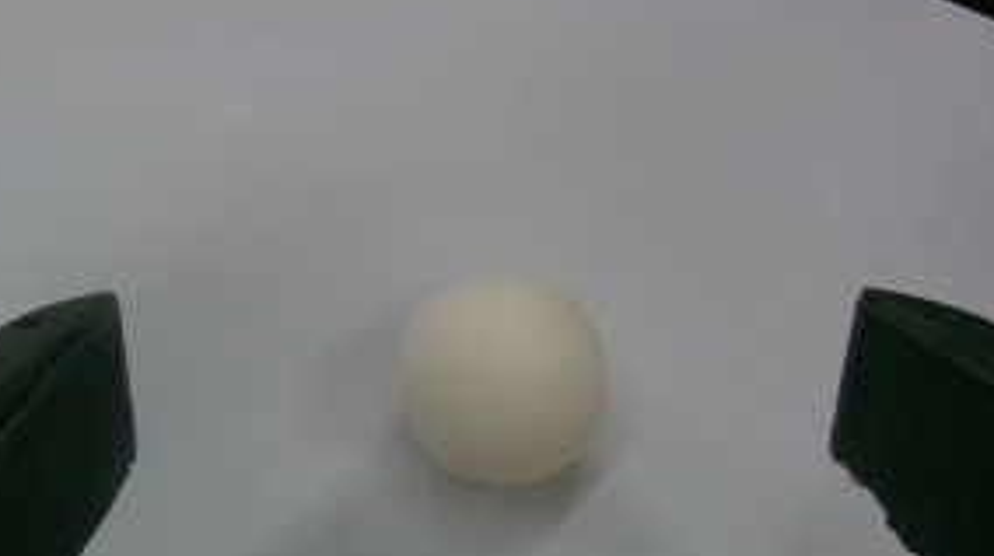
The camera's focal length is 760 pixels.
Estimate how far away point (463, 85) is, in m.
0.251
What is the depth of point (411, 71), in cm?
25.3
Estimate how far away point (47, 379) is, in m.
0.064
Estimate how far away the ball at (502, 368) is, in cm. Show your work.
True span ≈ 3.8 cm
Endpoints: (502, 274), (502, 484)
Span in pixels = 484 − 274 = 210 px
Depth = focal length × true span / span in pixels = 760 × 3.8 / 210 = 13.8 cm
